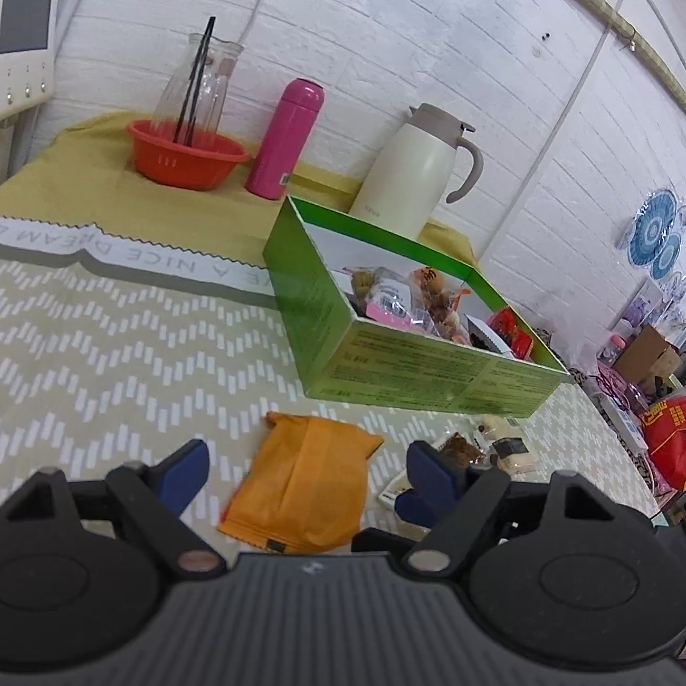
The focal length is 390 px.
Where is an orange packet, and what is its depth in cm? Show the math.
Pixel: (304, 486)
Endpoints: (248, 470), (365, 503)
Apparent size = √((365 − 248)² + (503 − 470)²) = 122 px
Real size ≈ 6.3 cm
Distance from the camera = focal length × real size / apparent size = 390 × 6.3 / 122 = 20.1 cm
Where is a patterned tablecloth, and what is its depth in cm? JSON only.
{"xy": [40, 338], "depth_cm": 20.0}
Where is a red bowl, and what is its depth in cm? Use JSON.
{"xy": [188, 153], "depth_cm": 43.4}
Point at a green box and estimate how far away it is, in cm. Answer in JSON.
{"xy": [409, 364], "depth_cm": 27.2}
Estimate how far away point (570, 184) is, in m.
0.793
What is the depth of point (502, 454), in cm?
29.9
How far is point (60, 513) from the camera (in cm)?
6.7
